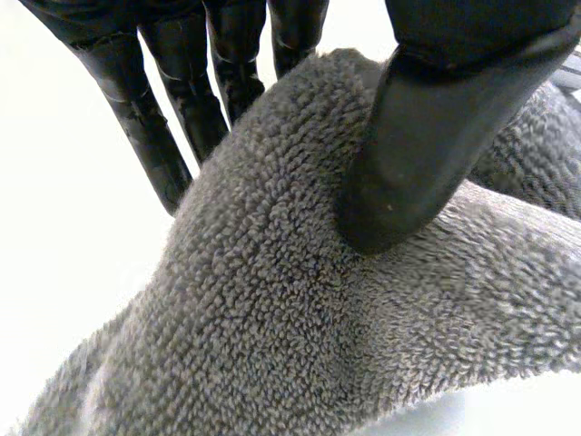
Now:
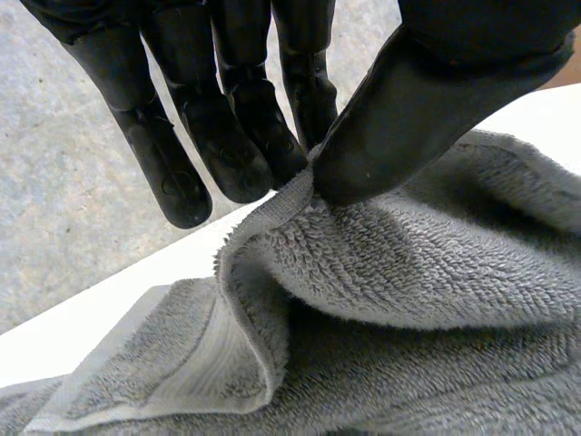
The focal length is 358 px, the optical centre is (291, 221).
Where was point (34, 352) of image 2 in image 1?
[121, 244]
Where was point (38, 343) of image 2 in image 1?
[124, 237]
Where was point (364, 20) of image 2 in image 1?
out of view
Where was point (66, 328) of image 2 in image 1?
[146, 230]
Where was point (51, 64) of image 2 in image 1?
out of view
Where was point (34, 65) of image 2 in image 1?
out of view
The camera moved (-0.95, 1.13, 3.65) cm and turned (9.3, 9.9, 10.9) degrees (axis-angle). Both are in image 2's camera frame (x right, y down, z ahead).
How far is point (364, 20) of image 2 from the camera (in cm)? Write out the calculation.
Same point in image 1: out of view, so can't triangulate
Depth ≈ 83.8 cm
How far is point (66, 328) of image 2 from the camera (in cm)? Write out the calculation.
Same point in image 1: (146, 230)
Lens distortion: small
Without the rotation = (146, 230) rotated by (-9.3, -9.9, -10.9) degrees = (74, 329)
Disparity in x = 74 - 66 = 8 px, too small to triangulate
Depth ≈ 49.9 cm
